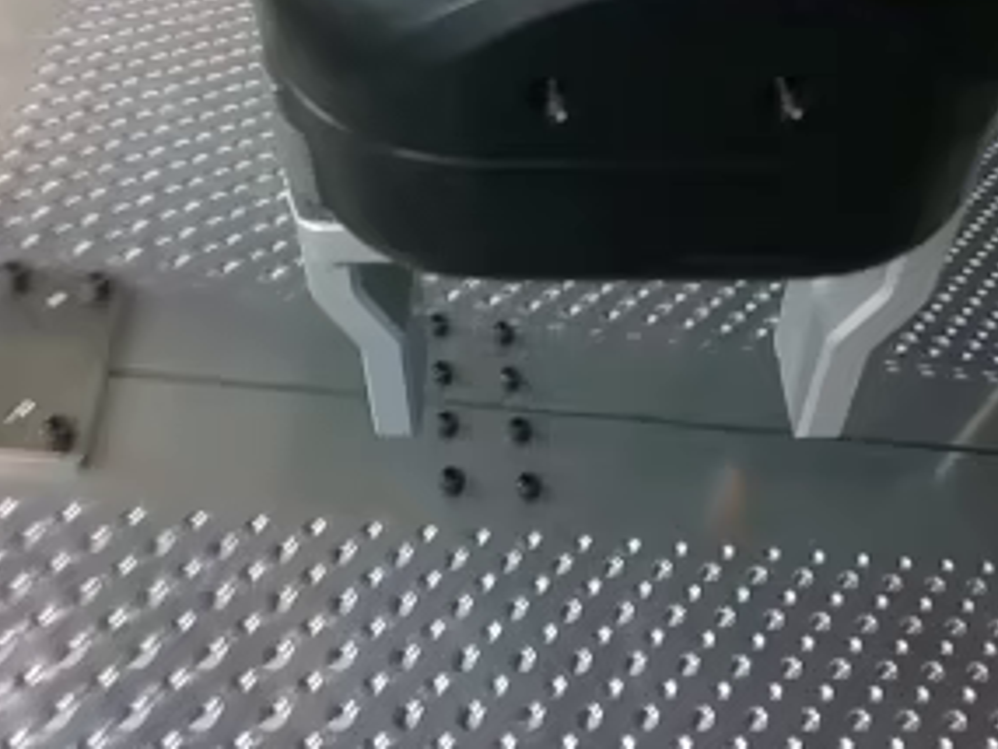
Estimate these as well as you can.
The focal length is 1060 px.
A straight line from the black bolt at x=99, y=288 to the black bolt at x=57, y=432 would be 0.082 m long.
